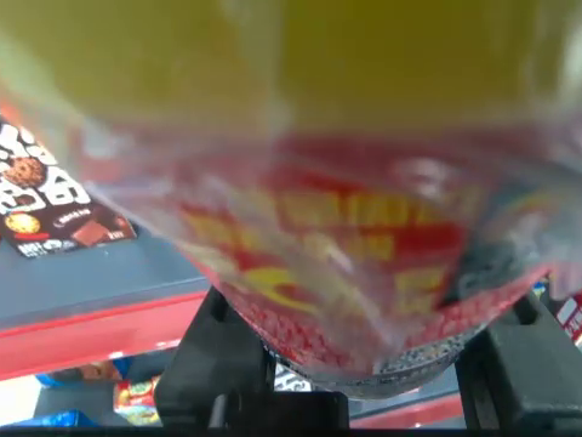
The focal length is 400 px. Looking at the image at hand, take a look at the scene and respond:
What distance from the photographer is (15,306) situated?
11.96 inches

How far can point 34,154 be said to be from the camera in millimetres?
273

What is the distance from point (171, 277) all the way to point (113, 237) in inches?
2.48

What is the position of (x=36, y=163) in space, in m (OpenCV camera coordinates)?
(-0.163, -0.036, 0.274)

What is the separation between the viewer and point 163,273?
0.31m

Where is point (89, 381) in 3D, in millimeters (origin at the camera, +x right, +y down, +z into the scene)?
(-310, 252, 644)

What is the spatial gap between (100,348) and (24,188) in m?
0.12

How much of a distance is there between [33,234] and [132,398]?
33.9cm

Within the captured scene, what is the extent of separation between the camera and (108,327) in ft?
0.98

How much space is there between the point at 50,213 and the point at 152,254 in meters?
0.07

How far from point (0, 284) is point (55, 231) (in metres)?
0.06

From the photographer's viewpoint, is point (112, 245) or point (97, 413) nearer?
point (112, 245)

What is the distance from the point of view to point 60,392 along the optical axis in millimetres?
637

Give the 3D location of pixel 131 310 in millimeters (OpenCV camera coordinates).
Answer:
(-114, 66, 299)

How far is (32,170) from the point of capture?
27.7 centimetres

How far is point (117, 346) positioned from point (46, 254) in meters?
0.10

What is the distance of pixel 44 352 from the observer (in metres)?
0.30

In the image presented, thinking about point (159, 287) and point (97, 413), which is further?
point (97, 413)

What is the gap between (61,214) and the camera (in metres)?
0.30

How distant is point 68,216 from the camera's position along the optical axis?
30.8 centimetres
